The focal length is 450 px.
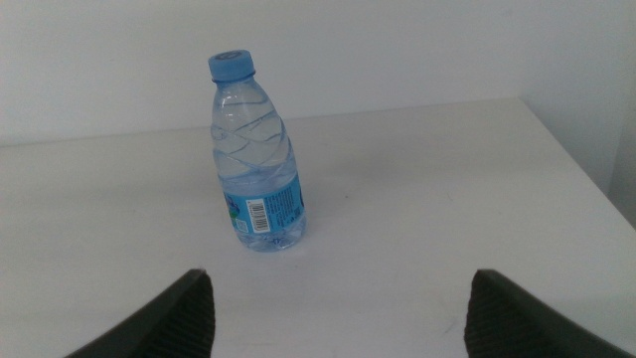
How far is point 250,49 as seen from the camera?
602 mm

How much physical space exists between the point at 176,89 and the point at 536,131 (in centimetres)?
47.5

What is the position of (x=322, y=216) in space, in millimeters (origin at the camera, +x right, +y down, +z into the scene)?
(4, 36, 432)

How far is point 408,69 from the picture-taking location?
0.608 m

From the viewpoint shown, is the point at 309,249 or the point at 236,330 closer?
the point at 236,330

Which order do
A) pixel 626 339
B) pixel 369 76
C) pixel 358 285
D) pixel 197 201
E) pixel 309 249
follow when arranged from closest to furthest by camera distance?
pixel 626 339 → pixel 358 285 → pixel 309 249 → pixel 197 201 → pixel 369 76

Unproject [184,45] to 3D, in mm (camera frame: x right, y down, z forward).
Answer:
(-179, -179, 604)

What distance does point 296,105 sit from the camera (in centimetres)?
64.5

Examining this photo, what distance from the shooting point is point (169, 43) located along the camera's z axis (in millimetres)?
603

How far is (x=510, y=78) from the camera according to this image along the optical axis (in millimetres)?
609

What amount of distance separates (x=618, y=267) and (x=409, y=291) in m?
0.152

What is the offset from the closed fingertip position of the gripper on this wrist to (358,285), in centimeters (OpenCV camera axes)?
(2.4, 5.0, 22.7)

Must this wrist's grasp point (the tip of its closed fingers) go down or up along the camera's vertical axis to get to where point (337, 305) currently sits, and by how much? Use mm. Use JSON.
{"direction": "down", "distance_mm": 62}

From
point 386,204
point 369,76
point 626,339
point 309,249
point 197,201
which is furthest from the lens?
point 369,76

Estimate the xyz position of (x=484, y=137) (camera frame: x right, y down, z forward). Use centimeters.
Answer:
(19.6, -4.9, 53.2)

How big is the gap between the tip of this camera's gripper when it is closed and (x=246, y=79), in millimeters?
237

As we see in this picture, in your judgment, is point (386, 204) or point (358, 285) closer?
point (358, 285)

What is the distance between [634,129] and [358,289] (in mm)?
513

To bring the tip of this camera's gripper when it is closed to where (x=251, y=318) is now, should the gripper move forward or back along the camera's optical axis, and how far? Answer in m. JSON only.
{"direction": "forward", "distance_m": 0.211}

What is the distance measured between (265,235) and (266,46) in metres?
0.318

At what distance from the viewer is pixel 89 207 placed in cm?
50.2

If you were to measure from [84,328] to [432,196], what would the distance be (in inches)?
12.53

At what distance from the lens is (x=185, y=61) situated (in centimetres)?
61.6

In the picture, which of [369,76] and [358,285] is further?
[369,76]

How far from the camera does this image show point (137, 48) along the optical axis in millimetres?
609

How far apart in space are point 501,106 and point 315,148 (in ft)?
0.846

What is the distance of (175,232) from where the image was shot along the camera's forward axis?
1.442 ft
